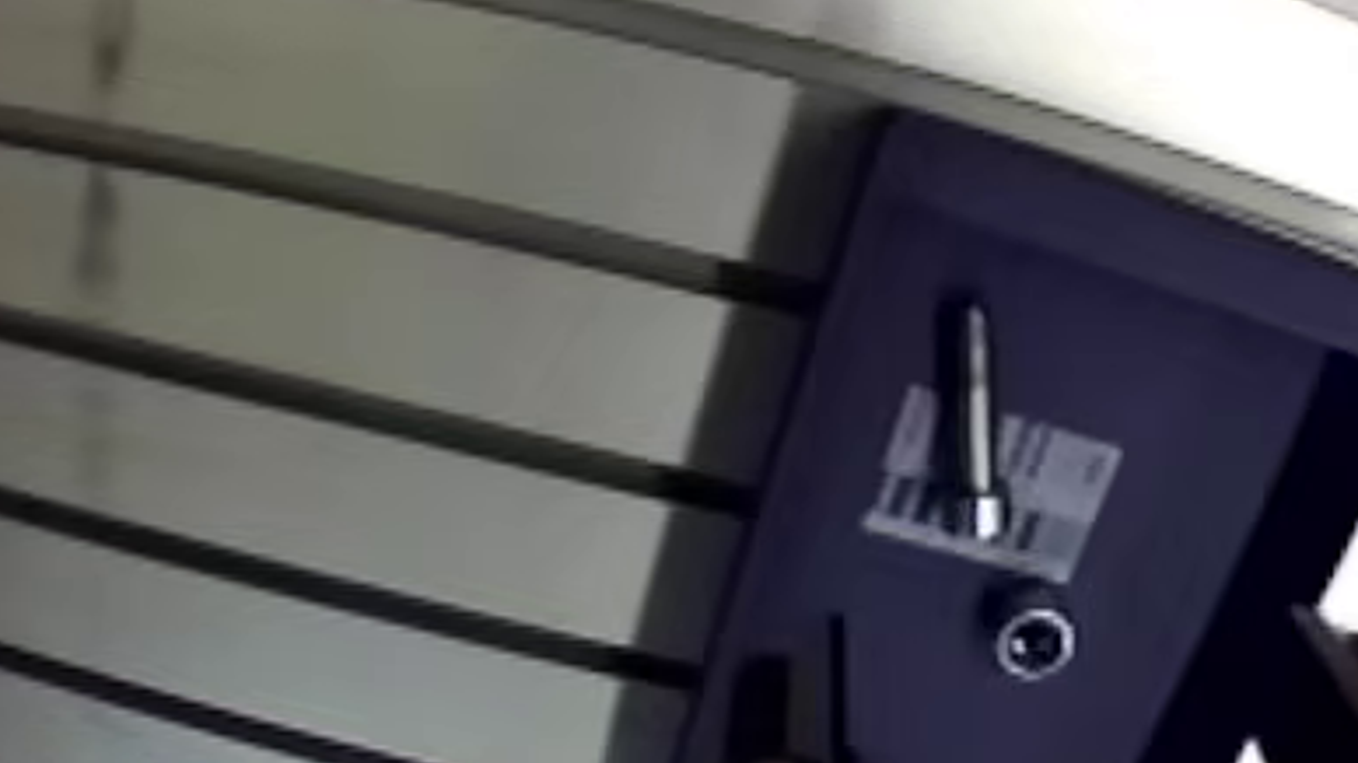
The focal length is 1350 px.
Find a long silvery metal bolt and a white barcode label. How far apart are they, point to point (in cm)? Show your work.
Long silvery metal bolt: at (981, 509), depth ~ 28.6 cm
White barcode label: at (1055, 463), depth ~ 29.7 cm
Offset across the image ~ 2.1 cm
Depth offset = 29.7 - 28.6 = 1.1 cm
Distance = sqrt(offset across the image**2 + depth offset**2) = sqrt(2.1**2 + 1.1**2) = 2.4 cm
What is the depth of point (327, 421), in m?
0.297
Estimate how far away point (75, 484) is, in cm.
30.2
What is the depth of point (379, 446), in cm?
30.0
